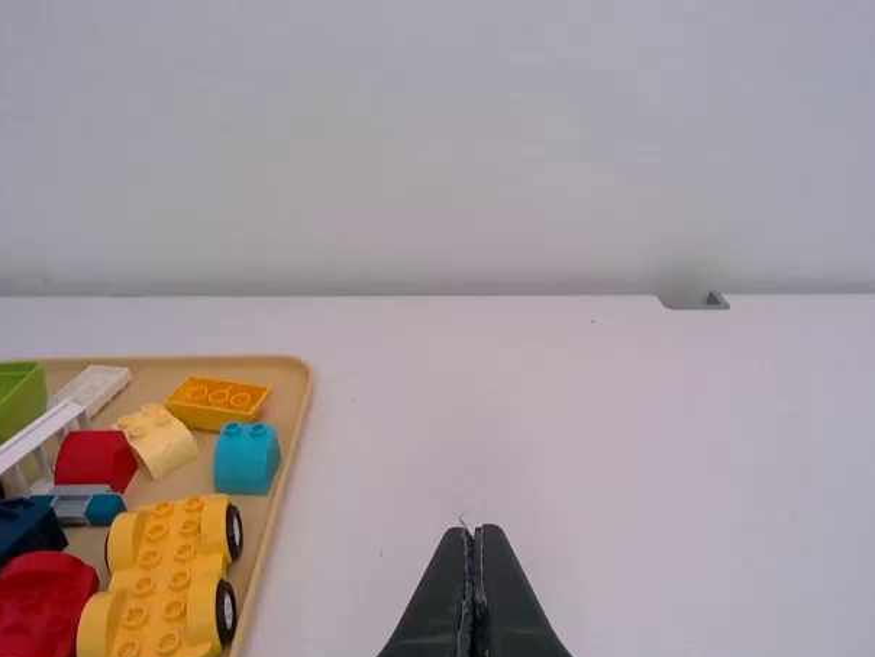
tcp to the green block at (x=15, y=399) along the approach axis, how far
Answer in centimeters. approximately 23.1 centimeters
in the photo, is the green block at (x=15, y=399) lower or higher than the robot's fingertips higher
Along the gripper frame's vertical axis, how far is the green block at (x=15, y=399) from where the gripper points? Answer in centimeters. down by 10.7 centimeters
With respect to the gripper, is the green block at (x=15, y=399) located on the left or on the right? left
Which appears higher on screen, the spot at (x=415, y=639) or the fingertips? the fingertips
